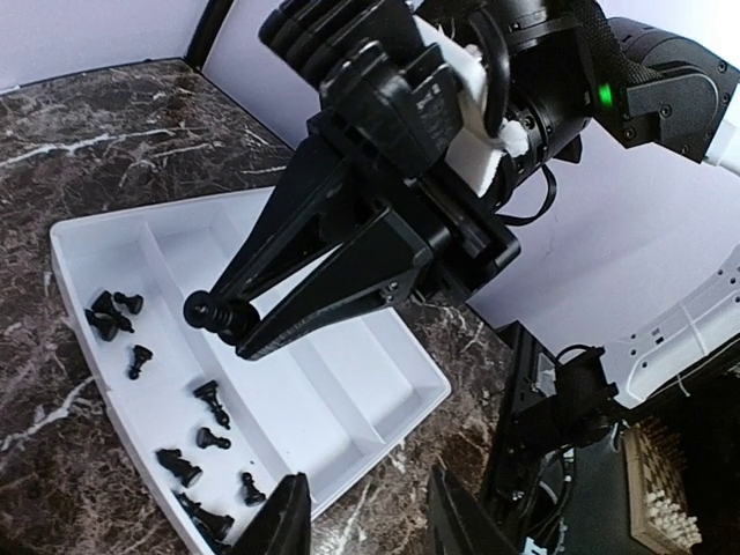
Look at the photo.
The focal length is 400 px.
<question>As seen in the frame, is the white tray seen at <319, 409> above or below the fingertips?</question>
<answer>above</answer>
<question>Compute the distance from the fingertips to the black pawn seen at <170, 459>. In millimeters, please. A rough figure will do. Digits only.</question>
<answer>192</answer>
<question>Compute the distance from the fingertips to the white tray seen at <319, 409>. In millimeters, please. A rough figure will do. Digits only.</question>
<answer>236</answer>
